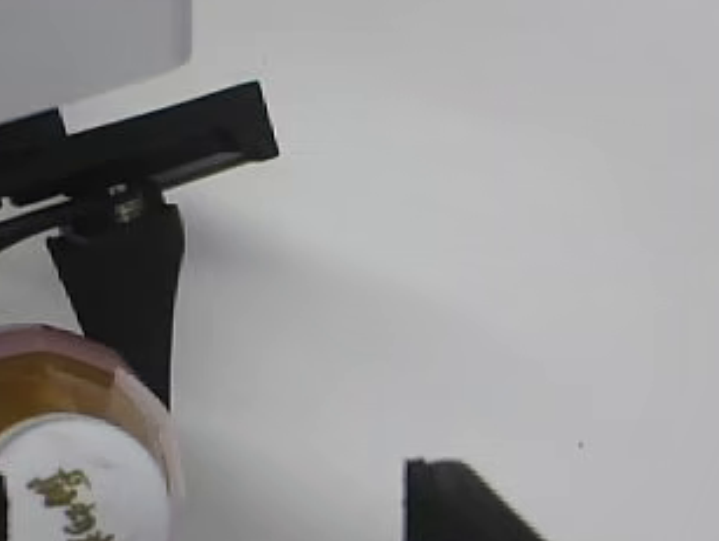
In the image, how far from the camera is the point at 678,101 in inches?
20.20

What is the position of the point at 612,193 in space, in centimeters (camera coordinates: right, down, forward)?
(10.2, -3.1, 48.9)

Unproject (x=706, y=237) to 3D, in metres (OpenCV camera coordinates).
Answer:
(0.143, -0.013, 0.503)

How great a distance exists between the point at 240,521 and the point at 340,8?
0.203 m

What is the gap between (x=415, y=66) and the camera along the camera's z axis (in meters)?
0.465

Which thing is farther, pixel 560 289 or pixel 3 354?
pixel 560 289

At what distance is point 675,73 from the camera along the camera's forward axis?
20.31 inches

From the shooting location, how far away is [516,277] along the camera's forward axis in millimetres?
461

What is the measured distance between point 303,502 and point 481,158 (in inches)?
6.16

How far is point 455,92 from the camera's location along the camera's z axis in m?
0.470

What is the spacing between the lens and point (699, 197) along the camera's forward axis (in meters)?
0.506

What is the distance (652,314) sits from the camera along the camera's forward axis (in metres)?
0.483

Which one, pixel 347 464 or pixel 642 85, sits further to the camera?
pixel 642 85

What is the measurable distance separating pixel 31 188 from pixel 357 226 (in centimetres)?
22.0

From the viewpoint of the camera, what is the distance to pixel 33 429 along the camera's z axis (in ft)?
0.511

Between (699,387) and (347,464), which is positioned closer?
(347,464)

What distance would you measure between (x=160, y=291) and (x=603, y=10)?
31.7cm

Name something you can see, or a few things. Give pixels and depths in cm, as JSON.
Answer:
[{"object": "cap", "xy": [76, 530], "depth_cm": 15.4}]
